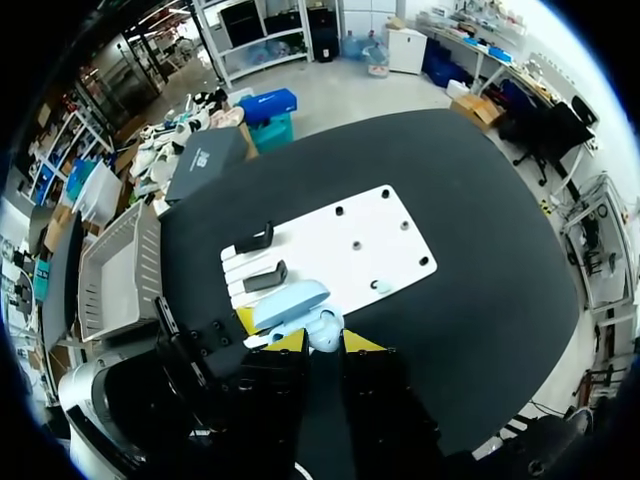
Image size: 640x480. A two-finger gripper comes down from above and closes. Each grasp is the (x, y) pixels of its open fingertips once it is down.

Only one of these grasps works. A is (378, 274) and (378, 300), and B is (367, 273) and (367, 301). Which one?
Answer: A

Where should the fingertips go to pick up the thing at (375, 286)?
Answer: [[379, 273], [381, 301]]

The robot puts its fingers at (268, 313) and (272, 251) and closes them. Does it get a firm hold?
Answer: No

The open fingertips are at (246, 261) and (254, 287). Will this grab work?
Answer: No

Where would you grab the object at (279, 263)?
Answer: [[265, 268], [275, 295]]

